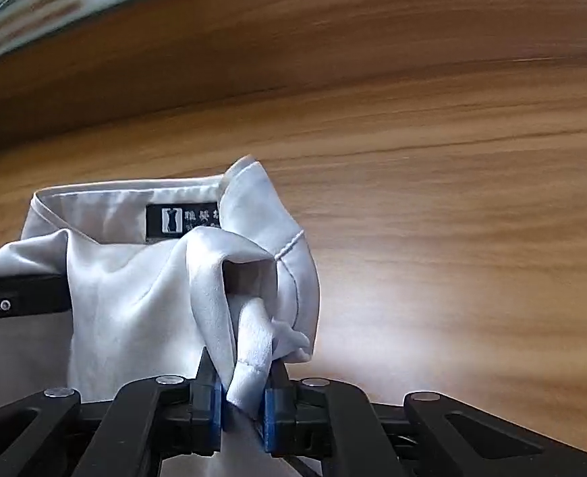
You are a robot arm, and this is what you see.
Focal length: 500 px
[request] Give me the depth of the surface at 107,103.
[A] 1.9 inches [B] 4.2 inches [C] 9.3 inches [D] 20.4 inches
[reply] D
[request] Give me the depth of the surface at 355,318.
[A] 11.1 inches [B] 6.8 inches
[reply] A
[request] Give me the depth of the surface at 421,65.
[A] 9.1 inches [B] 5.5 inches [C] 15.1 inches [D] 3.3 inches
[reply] C
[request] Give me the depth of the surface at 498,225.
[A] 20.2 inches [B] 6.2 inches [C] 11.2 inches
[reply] C
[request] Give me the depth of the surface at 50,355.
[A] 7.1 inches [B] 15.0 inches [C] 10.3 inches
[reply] A
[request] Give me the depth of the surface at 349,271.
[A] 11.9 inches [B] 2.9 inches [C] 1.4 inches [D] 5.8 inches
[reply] A
